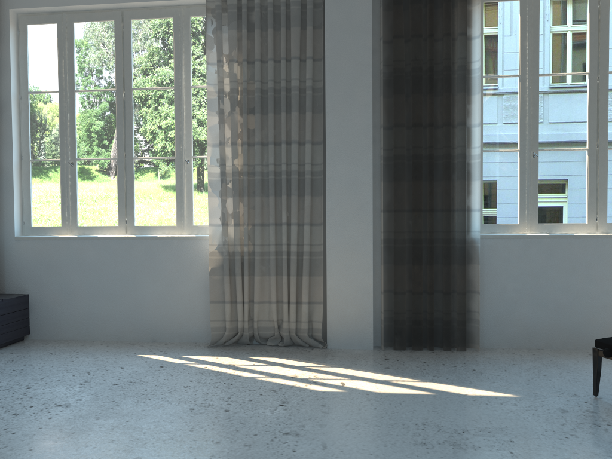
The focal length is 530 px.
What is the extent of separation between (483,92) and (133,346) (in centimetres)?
358

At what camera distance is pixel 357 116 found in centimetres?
423

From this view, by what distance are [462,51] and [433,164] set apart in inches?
35.2

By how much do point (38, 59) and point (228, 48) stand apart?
1.78 m

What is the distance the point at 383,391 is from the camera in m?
3.23

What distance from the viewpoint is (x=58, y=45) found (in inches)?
186

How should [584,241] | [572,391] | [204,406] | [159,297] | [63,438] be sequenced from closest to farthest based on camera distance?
[63,438] → [204,406] → [572,391] → [584,241] → [159,297]

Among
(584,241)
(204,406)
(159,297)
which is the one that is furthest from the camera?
(159,297)

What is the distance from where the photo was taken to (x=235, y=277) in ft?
14.4

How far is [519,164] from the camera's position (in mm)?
4325

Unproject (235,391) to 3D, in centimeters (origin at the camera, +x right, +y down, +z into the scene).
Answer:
(-43, 95, 325)

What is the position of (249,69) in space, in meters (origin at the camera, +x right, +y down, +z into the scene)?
(-0.47, -1.38, 4.40)

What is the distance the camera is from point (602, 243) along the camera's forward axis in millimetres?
4180

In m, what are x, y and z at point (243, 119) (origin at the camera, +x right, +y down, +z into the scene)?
(-0.51, -0.96, 4.36)

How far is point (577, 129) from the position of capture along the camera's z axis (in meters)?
4.27

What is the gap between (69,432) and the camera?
8.68 ft

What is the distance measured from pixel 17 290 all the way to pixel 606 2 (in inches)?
217

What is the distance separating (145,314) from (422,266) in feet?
7.85

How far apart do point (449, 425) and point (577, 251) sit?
2.24 metres

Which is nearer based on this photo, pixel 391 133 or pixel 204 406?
pixel 204 406

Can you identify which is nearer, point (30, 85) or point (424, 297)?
point (424, 297)

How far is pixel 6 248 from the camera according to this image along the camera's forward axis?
473cm
